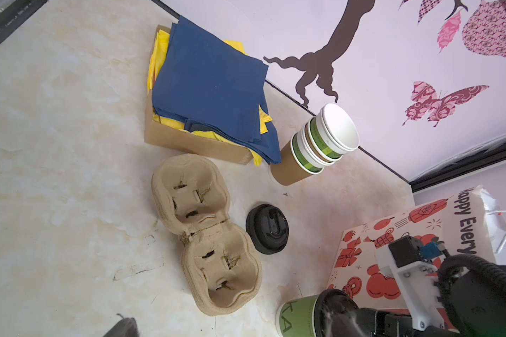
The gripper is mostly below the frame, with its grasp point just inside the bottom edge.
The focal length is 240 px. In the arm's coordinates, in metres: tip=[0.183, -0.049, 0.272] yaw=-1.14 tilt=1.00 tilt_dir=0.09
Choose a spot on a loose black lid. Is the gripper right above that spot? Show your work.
Loose black lid: pixel (267, 228)
Spot straight below the gripper: (134, 324)
Gap right in the picture ≈ 0.200 m
Gap up in the picture ≈ 0.144 m
Picture right, in the arm's axes = (cos(yaw), sin(yaw)) = (cos(-1.14), sin(-1.14)) = (0.418, -0.909)
Picture up, in the arm's axes = (-sin(yaw), cos(yaw)) = (0.909, 0.418)
Move = gap right × picture right + gap up × picture up = 0.200 × (0.418, -0.909) + 0.144 × (0.909, 0.418) = (0.214, -0.122) m
New position = tip + move = (0.183, -0.049) + (0.214, -0.122) = (0.397, -0.171) m
Distance to move = √(0.214² + (-0.122)²) = 0.246 m
Lined up (within 0.02 m)? 0.246 ≥ 0.02, so no
